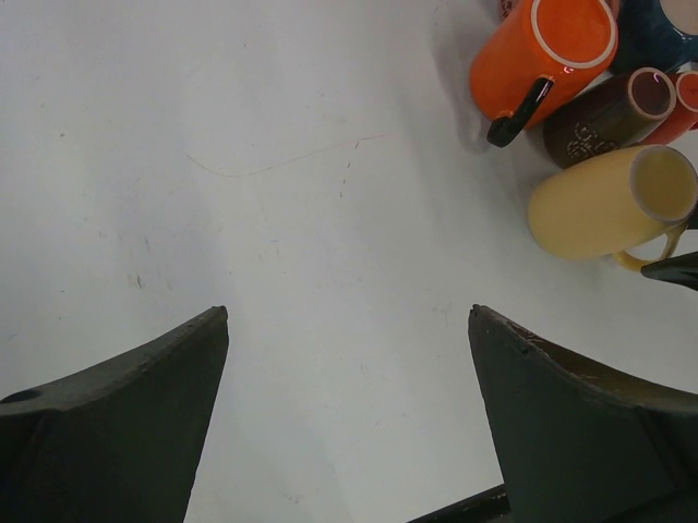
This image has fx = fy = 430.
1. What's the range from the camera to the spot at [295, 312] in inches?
13.3
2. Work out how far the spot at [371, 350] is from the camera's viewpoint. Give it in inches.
13.5
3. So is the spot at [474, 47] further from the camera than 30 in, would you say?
No.
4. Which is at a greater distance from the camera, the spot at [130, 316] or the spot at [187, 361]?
spot at [130, 316]
